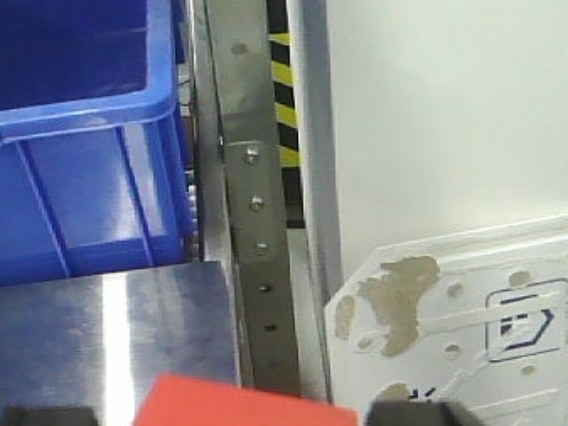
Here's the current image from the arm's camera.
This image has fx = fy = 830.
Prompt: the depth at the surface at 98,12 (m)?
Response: 0.94m.

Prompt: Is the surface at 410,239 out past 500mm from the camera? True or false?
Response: True.

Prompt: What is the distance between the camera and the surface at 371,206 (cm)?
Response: 86cm.

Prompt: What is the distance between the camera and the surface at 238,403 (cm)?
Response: 11cm.

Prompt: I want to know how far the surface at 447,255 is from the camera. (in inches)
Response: 34in.

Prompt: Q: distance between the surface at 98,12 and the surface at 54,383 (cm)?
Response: 54cm.

